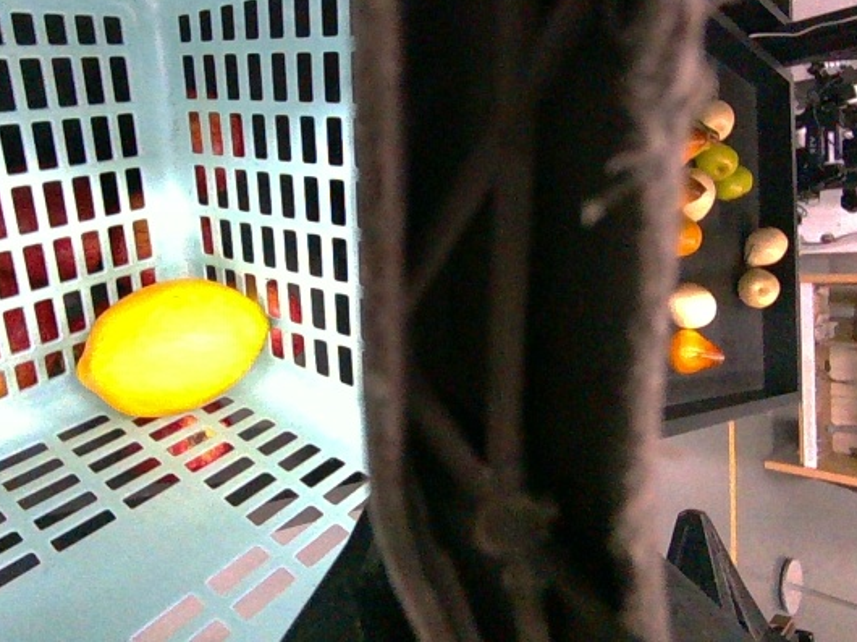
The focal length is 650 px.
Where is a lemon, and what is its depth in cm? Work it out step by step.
Pixel: (180, 342)
Edges: (99, 394), (245, 297)
Size in pixels = √((245 − 99)² + (394 − 297)²) = 175 px
Physical size ≈ 8.0 cm
Depth = focal length × physical size ÷ size in pixels = 650 × 8.0 ÷ 175 = 29.7 cm
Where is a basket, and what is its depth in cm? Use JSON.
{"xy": [118, 107], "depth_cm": 30.7}
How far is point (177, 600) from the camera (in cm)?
22.7
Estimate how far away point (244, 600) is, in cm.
22.7
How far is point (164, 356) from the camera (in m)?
0.295
